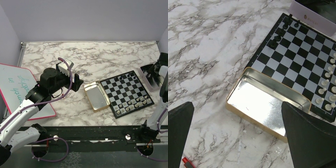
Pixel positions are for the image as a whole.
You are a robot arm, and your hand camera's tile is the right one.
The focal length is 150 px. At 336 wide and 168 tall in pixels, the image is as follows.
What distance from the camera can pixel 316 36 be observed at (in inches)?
21.02

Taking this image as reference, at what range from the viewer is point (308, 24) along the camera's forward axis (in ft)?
1.885

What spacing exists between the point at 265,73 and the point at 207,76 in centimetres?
16.2

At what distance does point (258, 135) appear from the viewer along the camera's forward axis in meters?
0.378

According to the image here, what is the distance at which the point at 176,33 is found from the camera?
45.0 cm

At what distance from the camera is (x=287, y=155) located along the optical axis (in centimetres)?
37.2

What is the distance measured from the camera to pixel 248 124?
383 millimetres

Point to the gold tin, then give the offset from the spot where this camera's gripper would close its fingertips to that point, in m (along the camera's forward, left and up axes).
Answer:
(259, 101), offset (0.262, -0.034, -0.027)

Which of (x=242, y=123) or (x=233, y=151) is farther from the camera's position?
(x=242, y=123)

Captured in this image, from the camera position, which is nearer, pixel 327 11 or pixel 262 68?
pixel 262 68

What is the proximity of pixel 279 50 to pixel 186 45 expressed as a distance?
0.283 meters

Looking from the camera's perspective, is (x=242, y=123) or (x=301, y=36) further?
(x=301, y=36)

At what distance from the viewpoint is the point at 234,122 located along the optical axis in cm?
37.9

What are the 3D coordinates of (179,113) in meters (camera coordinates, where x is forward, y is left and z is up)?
(0.112, 0.055, -0.023)

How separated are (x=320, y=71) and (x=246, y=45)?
0.241m

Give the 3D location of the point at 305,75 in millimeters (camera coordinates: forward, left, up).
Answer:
(458, -157, 25)

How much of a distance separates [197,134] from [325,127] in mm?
329

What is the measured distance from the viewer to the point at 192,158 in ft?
1.077
